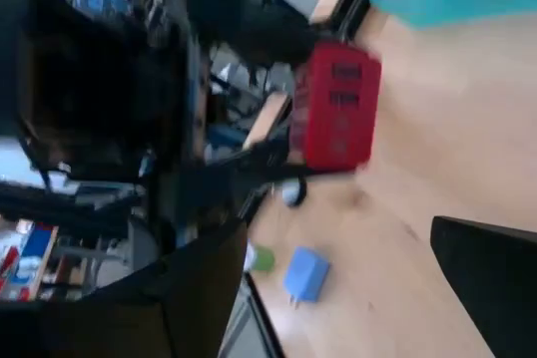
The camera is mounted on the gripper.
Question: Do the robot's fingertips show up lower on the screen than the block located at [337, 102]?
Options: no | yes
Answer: yes

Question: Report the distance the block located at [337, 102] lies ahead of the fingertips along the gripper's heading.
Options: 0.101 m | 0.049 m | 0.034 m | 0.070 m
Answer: 0.034 m

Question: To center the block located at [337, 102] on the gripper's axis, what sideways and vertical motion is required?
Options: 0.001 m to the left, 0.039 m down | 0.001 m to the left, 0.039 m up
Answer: 0.001 m to the left, 0.039 m up

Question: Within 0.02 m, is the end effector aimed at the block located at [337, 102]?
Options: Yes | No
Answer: No

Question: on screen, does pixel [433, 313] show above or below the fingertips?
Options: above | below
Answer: below

